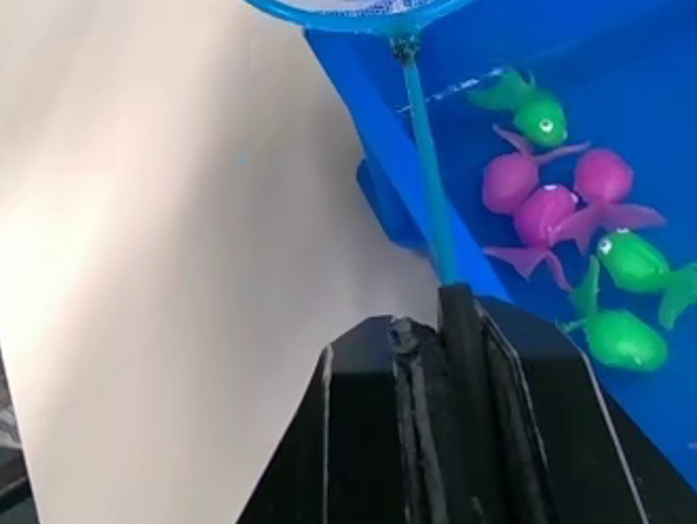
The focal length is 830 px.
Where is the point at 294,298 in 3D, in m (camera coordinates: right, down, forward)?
(-0.019, 0.013, 0.299)

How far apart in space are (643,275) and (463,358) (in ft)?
0.586

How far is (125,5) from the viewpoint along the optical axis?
0.431 m

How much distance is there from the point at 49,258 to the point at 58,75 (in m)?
0.115

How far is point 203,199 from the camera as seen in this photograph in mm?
341

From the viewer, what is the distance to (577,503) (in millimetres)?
60

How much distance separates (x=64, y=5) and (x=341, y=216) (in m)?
0.232

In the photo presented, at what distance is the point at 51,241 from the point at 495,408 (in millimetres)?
311

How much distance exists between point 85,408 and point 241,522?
256mm

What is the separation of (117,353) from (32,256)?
0.070 m

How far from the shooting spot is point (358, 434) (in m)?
0.069

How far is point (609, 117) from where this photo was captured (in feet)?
0.929

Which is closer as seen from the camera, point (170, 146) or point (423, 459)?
point (423, 459)

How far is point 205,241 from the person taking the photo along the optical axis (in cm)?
32.9

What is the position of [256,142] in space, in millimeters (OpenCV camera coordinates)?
(-38, -50, 350)

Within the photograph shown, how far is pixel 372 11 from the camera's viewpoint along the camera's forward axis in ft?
0.553

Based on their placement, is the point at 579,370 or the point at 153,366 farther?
the point at 153,366

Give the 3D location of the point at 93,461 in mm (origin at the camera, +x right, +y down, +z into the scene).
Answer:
(-88, 69, 290)

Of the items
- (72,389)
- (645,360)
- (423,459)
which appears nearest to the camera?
(423,459)

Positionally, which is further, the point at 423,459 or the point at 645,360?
the point at 645,360

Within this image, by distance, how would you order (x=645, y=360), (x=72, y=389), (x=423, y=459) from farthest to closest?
(x=72, y=389) → (x=645, y=360) → (x=423, y=459)

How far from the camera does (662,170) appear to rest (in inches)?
10.49

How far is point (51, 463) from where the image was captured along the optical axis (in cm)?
29.3
